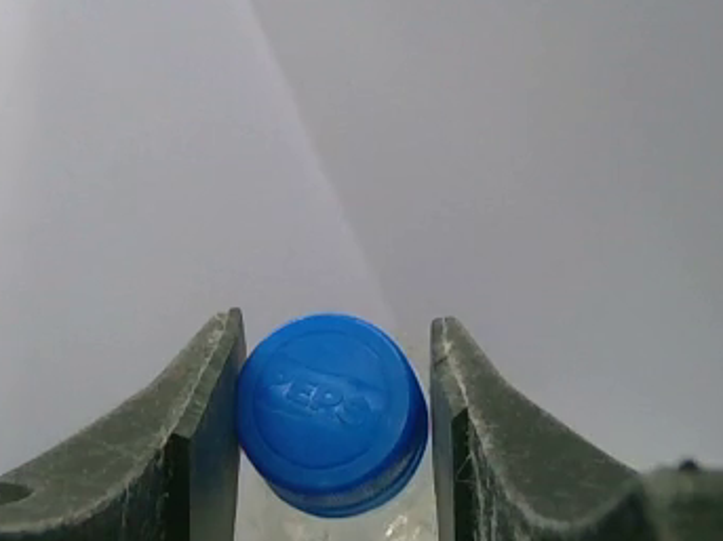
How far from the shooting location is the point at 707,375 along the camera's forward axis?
866 mm

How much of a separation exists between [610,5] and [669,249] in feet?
0.83

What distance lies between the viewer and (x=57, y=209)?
882mm

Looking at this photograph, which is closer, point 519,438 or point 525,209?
point 519,438

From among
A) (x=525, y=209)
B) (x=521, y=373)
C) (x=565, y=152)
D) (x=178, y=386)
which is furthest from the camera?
(x=521, y=373)

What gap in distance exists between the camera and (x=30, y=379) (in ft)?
2.79

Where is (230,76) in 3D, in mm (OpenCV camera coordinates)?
(-165, -245, 1036)

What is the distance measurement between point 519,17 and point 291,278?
443mm

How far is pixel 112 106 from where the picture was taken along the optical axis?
93.2 cm

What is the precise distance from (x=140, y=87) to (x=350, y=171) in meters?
0.29

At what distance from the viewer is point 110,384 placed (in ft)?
2.97

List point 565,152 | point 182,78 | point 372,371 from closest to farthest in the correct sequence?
point 372,371
point 565,152
point 182,78

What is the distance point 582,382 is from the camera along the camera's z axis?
99.3 cm

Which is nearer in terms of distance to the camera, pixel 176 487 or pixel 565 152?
pixel 176 487

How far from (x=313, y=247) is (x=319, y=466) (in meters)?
0.97

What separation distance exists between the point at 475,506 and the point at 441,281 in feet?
3.24

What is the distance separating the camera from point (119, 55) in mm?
941

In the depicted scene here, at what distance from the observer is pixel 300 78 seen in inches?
42.82

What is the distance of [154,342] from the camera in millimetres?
943

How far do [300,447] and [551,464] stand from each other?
5.4 cm

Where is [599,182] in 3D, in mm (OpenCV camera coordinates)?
(246, -92, 846)

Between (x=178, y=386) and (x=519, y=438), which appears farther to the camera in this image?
(x=178, y=386)

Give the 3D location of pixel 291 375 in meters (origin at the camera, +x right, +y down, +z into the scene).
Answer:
(-0.011, 0.016, 0.132)
